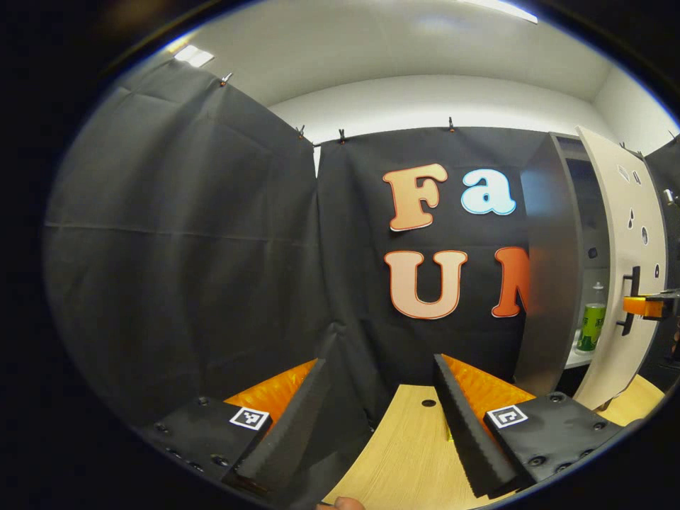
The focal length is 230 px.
Operator: Depth estimate for the spot at pixel (540,392), please.
[A] 148mm
[B] 310mm
[C] 33mm
[D] 70mm
Robot: B
Operator: Please identify which of the spot at pixel (265,309) and the spot at pixel (388,308) is nearest the camera.
[A] the spot at pixel (388,308)
[B] the spot at pixel (265,309)
Robot: B
Operator: How far is the spot at pixel (525,142) from me, looking through this camera?
[A] 694mm
[B] 1476mm
[C] 1012mm
Robot: A
Operator: the camera and the spot at pixel (364,173) more than 700mm apart?
[A] No
[B] Yes
Robot: B
